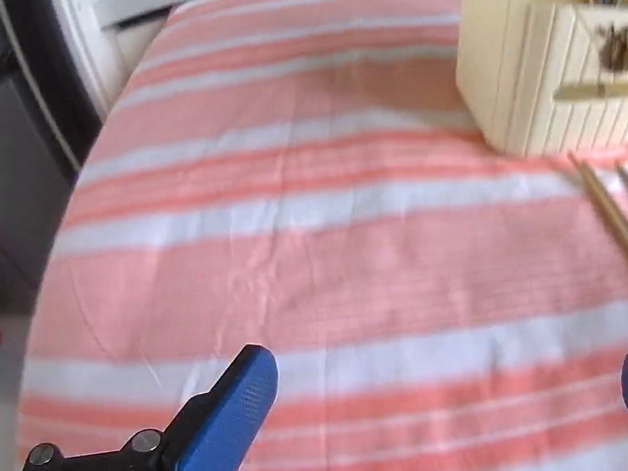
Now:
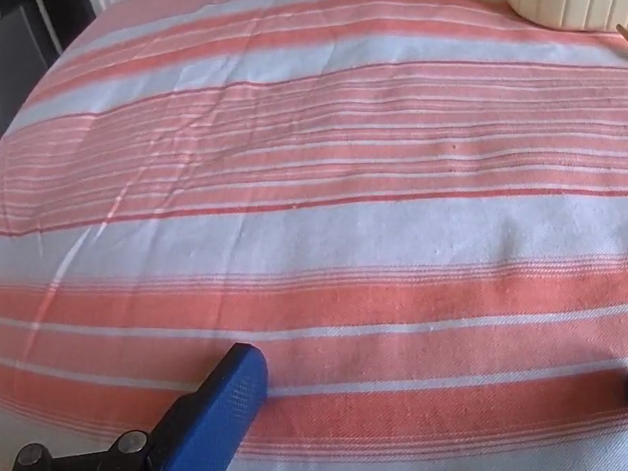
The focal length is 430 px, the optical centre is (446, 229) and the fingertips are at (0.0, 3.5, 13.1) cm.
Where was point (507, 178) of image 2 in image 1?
[491, 308]
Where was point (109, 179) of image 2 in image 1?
[200, 318]
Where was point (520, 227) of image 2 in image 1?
[501, 342]
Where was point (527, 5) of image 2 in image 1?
[497, 140]
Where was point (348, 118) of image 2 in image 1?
[381, 269]
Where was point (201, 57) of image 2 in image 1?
[244, 198]
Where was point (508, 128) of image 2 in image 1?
[489, 270]
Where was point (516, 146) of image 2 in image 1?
[495, 283]
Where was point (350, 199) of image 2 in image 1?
[395, 333]
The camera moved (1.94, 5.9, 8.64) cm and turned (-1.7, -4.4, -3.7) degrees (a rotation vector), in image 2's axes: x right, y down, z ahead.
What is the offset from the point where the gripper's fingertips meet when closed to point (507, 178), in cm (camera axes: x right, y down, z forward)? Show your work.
In image 1: (491, 308)
Lens distortion: small
Without the rotation = (491, 308) rotated by (1.7, 4.4, 3.7) degrees = (520, 299)
Parallax in y = 299 - 178 = 121 px
Pixels from centre = 299 - 229 = 70 px
Depth = (focal length * move down - pixels from centre * move ahead) / parallax = (430 * 5.9 - 70 * 8.64) / 121 = (2537 - 604.8) / 121 = 1932.2 / 121 = 16.0 cm
Right of the camera = (x - centre x) * depth / focal length = (507 - 446) * 16.0 / 430 = 2.3 cm
Down from the camera = (y - centre y) * depth / focal length = (178 - 229) * 16.0 / 430 = -1.9 cm
From the fingertips = (right, down, depth) - fingertips = (2.3, -1.9, 16.0) - (0.0, 3.5, 13.1) = (2.3, -5.4, 2.9) cm
Would closing now pinch that exact spot? no
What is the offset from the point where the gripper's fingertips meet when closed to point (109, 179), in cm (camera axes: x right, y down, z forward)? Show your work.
In image 1: (200, 318)
Lens distortion: too large to triangulate
Depth by eye ~ 14.5 cm
Right of the camera ~ -14.8 cm
Down from the camera ~ -2.2 cm
From the fingertips = (right, down, depth) - fingertips = (-14.8, -2.2, 14.5) - (0.0, 3.5, 13.1) = (-14.8, -5.7, 1.4) cm
Would closing now pinch that exact spot? no
